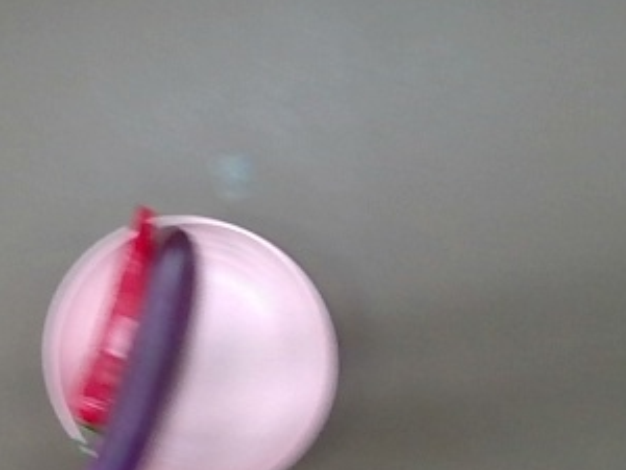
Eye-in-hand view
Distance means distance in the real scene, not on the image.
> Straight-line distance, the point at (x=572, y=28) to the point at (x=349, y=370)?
Approximately 0.274 m
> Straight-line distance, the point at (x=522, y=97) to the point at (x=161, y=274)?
Approximately 0.271 m
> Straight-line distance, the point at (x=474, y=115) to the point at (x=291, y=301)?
Approximately 0.177 m
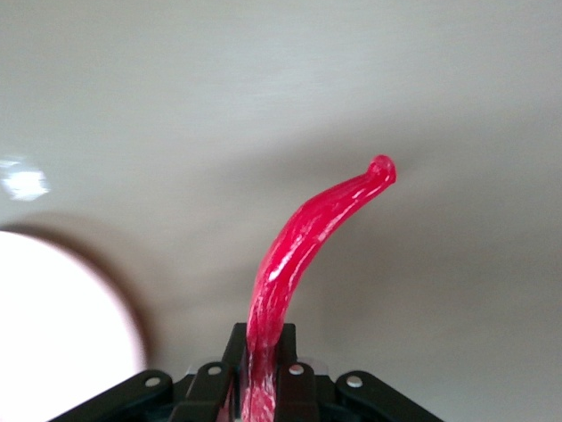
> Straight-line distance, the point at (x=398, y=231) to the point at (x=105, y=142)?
Approximately 0.211 m
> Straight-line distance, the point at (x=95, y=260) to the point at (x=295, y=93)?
Approximately 0.194 m
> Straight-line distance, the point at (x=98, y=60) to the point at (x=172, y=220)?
Approximately 0.116 m
